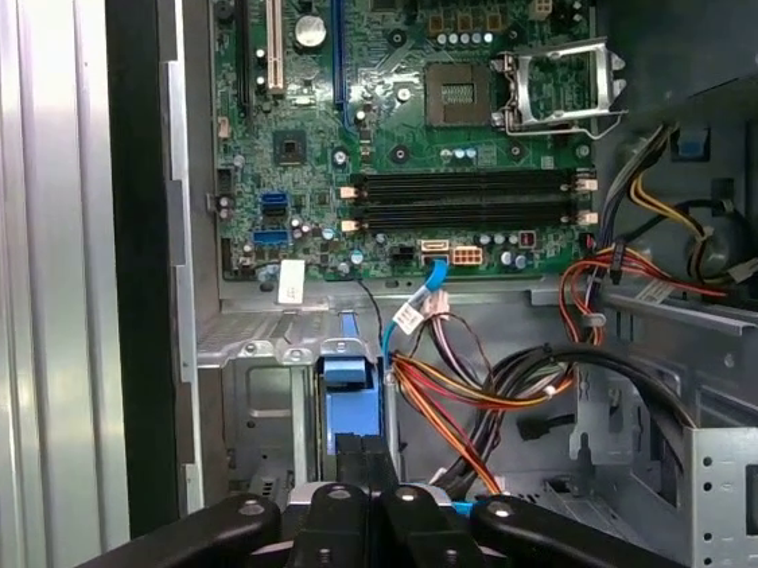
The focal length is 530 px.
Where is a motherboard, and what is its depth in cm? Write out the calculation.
Pixel: (400, 120)
Endpoints: (214, 100), (598, 100)
Size in pixels = 598 - 214 = 384 px
Real size: about 24.6 cm
Depth = focal length * real size / size in pixels = 530 * 24.6 / 384 = 34.0 cm
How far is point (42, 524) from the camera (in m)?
0.380
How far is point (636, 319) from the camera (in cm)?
30.2
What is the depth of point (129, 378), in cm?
19.6
